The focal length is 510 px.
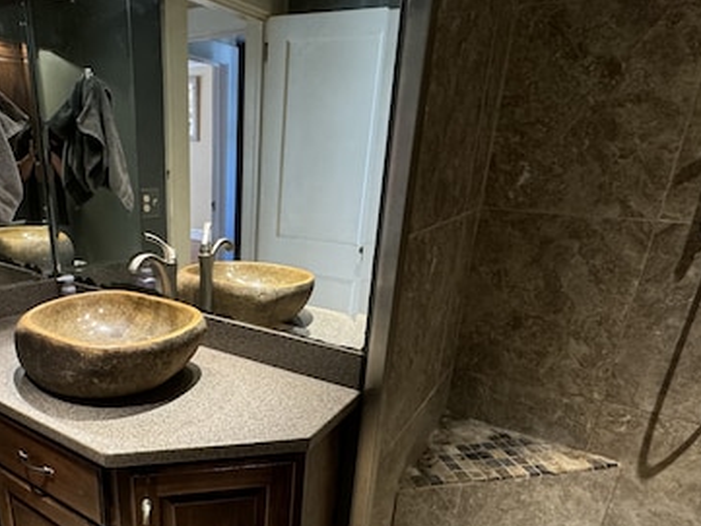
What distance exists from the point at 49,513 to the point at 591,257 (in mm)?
1737

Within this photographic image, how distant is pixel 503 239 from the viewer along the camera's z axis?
1890 mm

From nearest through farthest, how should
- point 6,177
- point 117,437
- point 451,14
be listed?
point 117,437 < point 451,14 < point 6,177

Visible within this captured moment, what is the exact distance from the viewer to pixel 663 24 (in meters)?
1.68

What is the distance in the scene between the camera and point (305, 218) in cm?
139

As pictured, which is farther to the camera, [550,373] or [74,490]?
[550,373]

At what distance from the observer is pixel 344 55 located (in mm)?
1309

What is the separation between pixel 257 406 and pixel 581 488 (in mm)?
1294

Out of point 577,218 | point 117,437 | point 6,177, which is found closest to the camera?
point 117,437

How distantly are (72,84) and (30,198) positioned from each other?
40 cm

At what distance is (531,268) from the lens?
1.87 m

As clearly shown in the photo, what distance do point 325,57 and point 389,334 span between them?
69 centimetres

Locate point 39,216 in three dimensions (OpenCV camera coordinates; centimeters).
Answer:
(-108, -17, 163)

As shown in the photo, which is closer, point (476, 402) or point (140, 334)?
point (140, 334)

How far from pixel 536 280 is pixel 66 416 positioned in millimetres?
1525

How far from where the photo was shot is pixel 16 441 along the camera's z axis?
3.33 feet

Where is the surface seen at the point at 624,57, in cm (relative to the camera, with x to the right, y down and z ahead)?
(72, -55, 172)

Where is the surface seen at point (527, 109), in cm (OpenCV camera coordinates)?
(51, -45, 182)

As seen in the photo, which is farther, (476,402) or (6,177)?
(476,402)

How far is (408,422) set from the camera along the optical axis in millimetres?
1512

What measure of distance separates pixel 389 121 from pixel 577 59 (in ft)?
2.92

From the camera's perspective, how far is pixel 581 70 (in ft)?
5.77

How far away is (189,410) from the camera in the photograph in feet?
3.51
